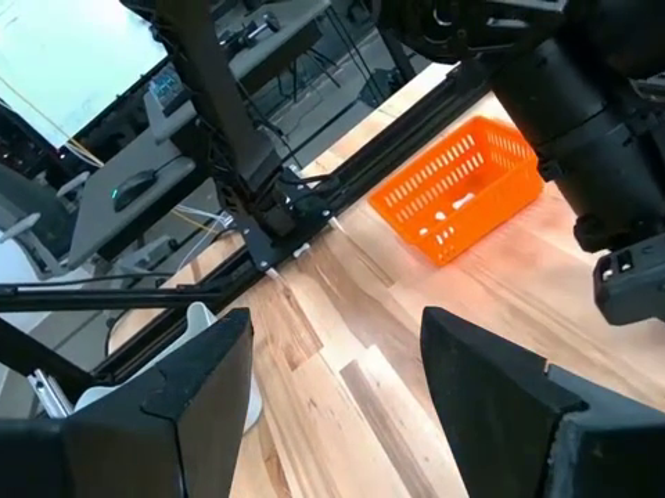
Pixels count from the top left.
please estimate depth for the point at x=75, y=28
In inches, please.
98.2 in
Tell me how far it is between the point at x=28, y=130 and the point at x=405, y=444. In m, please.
3.441 m
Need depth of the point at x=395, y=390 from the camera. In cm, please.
38.8 cm
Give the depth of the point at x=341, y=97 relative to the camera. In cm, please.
306.0 cm
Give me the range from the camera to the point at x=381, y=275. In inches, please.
19.4 in
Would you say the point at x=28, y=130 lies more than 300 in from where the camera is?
no
